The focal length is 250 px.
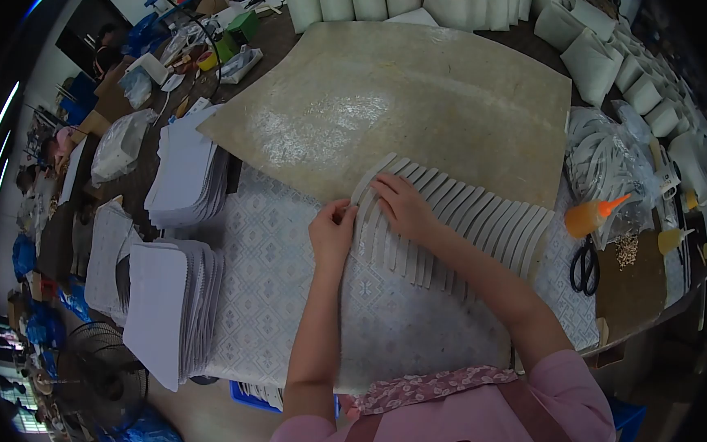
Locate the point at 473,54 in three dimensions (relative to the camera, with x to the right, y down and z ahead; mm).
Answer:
(296, -410, 464)

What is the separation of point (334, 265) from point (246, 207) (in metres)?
0.265

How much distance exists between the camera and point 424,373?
0.373 m

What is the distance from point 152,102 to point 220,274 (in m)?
0.952

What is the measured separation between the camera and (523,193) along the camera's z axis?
17.02 inches

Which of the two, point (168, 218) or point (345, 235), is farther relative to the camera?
point (168, 218)

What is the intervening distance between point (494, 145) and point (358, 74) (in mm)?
370

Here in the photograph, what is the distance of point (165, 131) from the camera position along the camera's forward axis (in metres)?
0.490

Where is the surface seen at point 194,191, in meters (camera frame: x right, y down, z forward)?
(-0.324, -0.063, 0.437)

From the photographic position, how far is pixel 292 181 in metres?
0.501

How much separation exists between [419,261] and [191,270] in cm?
41.1

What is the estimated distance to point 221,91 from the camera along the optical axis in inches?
27.83

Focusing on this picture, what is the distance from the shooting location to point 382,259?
0.452 meters

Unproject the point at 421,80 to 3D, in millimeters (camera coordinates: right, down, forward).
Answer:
(162, -331, 511)

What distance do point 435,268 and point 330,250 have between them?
0.621ft

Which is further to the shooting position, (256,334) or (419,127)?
(419,127)

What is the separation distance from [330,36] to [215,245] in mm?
663

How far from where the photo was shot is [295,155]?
50.9 cm

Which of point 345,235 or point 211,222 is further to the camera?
point 211,222

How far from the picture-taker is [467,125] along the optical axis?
476 millimetres

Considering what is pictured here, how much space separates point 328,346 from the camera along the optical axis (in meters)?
0.380

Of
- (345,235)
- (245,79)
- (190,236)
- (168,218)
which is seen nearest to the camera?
(345,235)

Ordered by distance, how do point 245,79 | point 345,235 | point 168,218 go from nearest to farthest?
point 345,235
point 168,218
point 245,79
